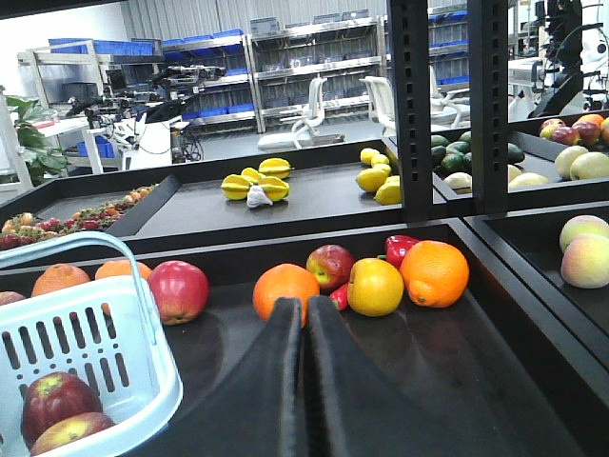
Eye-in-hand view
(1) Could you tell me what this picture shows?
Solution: It shows fruit laid out in dark display bins, with a pale slatted basket at the left and metal shelving holding blue bins in the background.
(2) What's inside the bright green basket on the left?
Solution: The basket is whitish, not green; it holds dark red fruit.
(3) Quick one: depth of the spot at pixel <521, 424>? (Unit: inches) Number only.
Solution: 18.1
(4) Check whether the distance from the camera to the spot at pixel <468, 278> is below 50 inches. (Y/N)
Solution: Y
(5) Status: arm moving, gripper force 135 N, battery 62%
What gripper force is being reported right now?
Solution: 135 N
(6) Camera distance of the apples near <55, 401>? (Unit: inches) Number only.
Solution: 18.5
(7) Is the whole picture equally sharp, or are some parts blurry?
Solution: The fruit is fairly clear, but the dark shape at the bottom centre is blurry.
